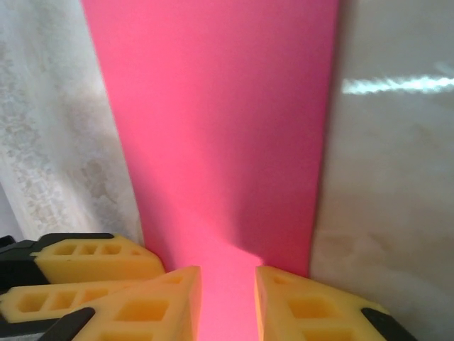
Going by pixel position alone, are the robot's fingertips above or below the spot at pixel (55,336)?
Above.
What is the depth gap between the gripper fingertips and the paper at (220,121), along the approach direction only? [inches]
Approx. 0.7 in.
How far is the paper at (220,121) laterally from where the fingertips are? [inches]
Left by 0.1 in.
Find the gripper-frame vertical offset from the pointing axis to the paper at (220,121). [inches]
Up by 1.9 in.
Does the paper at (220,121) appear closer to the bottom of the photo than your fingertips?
No.
